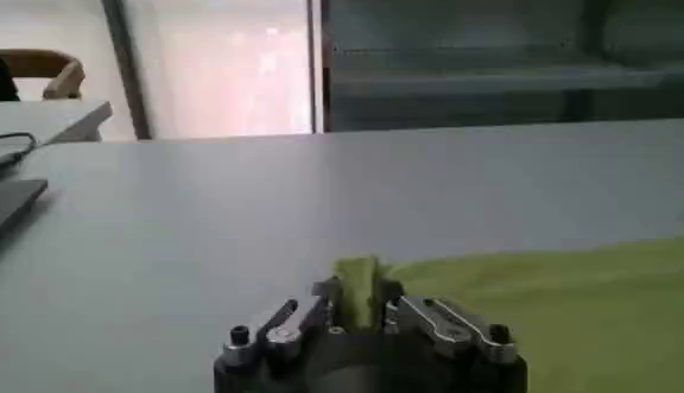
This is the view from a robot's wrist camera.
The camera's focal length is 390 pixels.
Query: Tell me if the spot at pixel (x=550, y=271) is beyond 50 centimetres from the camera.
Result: Nope.
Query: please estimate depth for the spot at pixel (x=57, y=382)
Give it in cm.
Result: 17.3
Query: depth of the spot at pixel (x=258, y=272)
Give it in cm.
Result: 24.2
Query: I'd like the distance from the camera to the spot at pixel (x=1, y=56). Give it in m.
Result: 1.249
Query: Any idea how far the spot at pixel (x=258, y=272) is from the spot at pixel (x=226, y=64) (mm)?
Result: 1402
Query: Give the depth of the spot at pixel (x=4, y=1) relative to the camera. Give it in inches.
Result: 52.9
